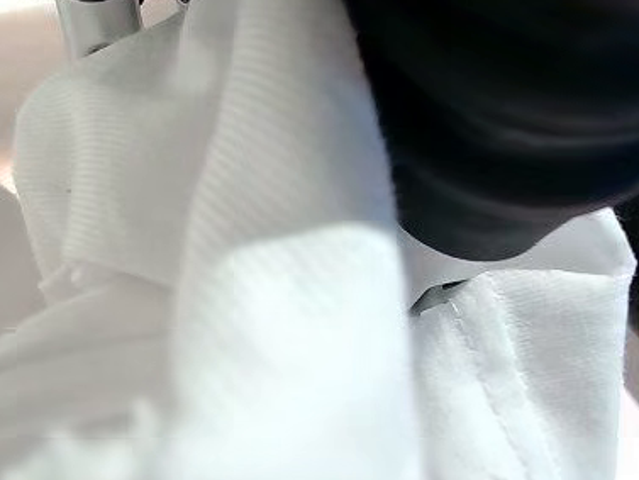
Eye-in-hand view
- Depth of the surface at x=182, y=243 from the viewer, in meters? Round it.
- 0.07 meters.
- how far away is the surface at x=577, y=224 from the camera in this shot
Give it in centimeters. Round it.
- 11 centimeters.
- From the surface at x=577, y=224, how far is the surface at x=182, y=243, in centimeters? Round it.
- 8 centimeters.
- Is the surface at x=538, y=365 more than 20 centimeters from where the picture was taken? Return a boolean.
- False
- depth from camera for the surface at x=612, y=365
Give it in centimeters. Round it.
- 12 centimeters.
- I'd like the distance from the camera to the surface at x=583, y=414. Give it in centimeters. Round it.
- 11 centimeters.
